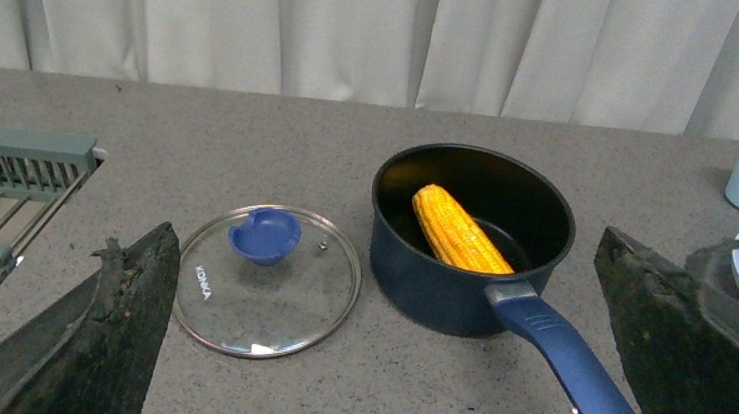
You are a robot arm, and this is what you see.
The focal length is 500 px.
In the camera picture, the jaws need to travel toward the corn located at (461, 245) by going down.
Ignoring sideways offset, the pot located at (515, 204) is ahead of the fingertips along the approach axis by 0.313 metres.
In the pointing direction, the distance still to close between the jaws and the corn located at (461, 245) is 0.241 metres.
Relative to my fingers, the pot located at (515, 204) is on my right.
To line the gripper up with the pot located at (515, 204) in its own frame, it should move 0.162 metres right and 0.220 metres down.
